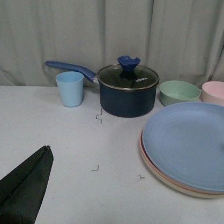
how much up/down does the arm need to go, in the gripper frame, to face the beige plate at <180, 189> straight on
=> down by 23.8 centimeters
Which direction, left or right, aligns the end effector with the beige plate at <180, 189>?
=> right
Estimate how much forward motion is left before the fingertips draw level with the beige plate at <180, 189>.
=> around 16.1 centimeters
